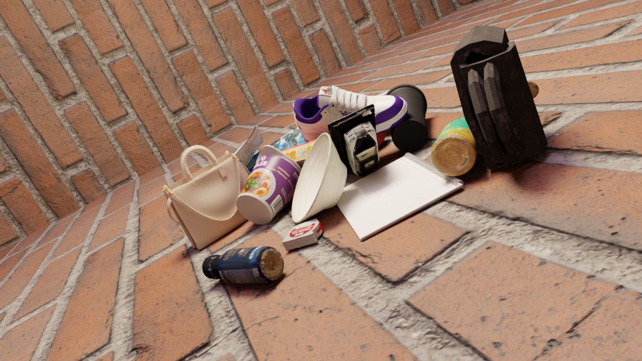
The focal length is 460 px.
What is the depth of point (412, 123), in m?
0.970
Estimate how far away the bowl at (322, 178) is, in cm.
85.9
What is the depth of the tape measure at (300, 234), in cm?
77.6
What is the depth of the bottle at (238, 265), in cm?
73.1
